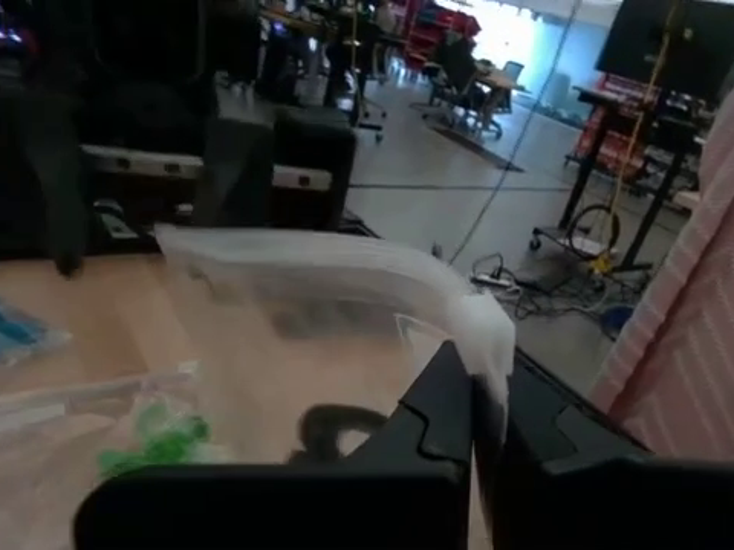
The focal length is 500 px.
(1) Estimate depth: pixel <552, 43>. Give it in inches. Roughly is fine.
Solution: 188
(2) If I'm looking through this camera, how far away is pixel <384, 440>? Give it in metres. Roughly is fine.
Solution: 0.06
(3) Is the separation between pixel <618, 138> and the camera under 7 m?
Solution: Yep
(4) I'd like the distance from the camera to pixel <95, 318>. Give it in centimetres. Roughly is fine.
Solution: 47
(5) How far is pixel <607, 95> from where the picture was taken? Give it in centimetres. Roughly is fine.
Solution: 252
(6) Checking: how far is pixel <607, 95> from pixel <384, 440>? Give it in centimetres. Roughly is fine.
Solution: 293
